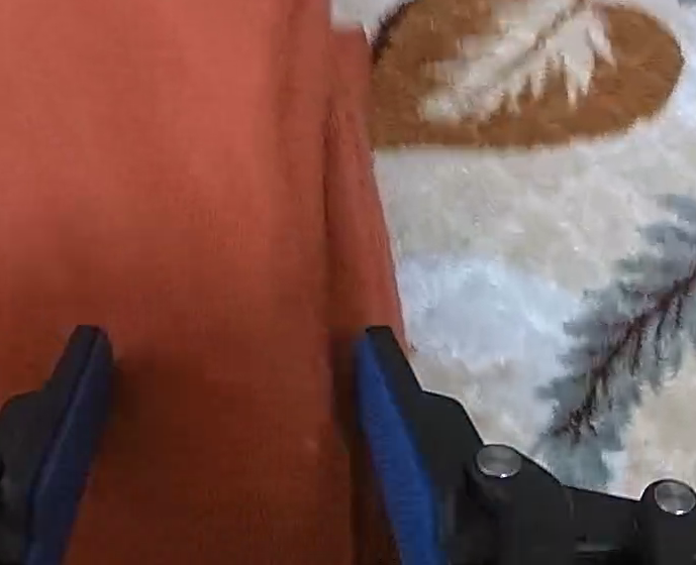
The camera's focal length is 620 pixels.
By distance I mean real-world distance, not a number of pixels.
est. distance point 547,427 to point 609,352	3 centimeters
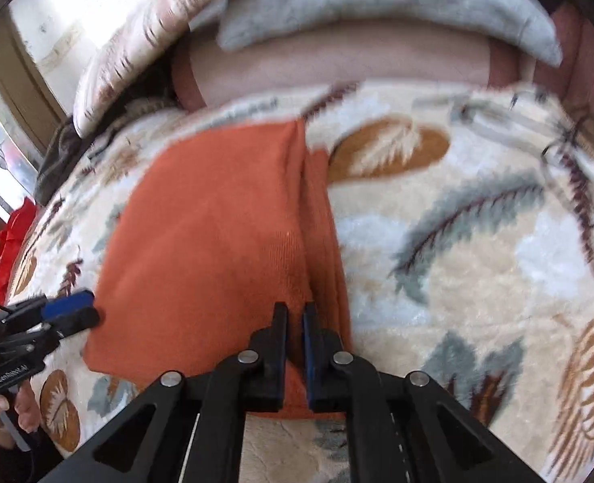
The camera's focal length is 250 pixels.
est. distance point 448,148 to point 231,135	25 centimeters
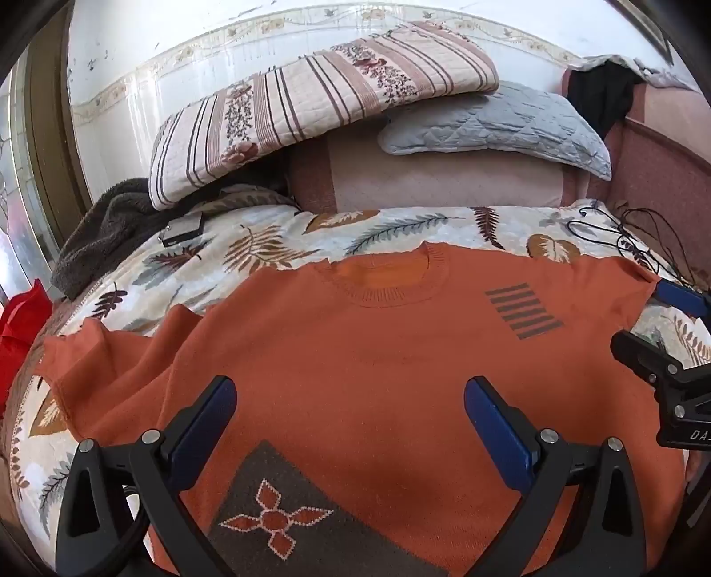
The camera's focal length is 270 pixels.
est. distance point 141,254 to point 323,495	54 centimeters
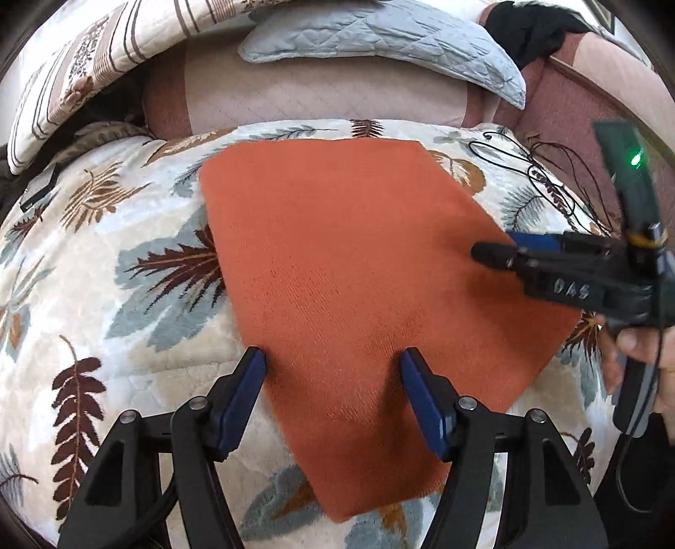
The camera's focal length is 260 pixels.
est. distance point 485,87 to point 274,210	58 centimeters
